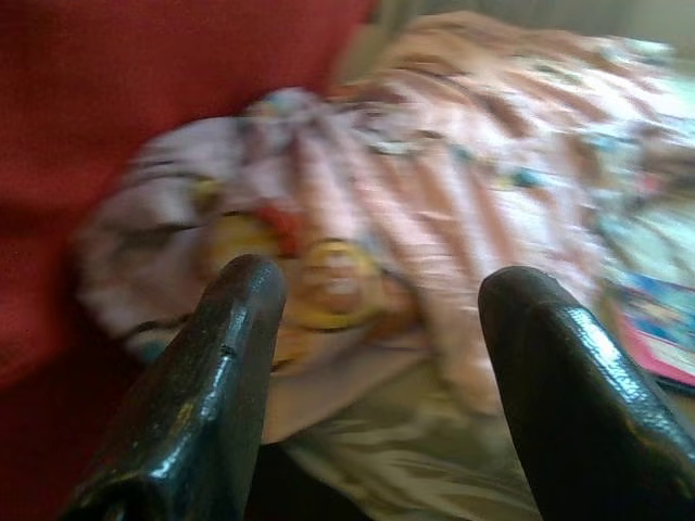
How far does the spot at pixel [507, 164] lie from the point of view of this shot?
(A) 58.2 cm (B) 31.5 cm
(A) 58.2 cm
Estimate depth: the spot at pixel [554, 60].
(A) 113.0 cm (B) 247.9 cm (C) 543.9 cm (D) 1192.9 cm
(A) 113.0 cm
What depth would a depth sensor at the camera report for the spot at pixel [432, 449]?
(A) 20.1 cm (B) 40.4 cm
(B) 40.4 cm
